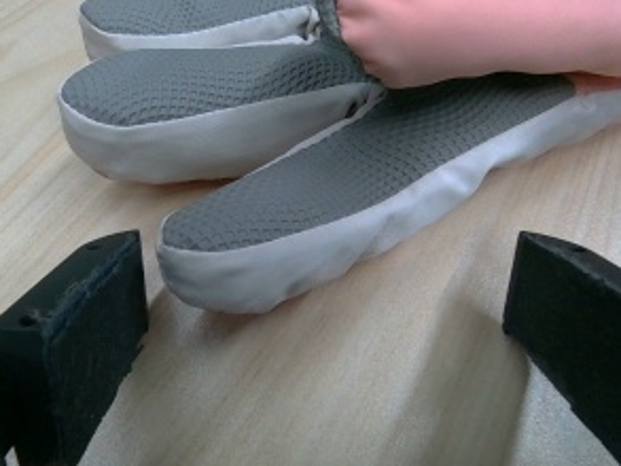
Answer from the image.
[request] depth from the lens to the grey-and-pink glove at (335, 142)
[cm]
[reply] 10.1 cm or so.
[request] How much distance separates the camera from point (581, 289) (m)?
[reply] Roughly 0.072 m.
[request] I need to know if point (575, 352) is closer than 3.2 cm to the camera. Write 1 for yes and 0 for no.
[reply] 0
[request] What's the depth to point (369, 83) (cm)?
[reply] Approximately 10.6 cm.
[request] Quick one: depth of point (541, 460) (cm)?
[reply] Somewhere near 9.4 cm.
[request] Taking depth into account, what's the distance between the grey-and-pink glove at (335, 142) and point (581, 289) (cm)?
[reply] Around 5.4 cm, point to point.
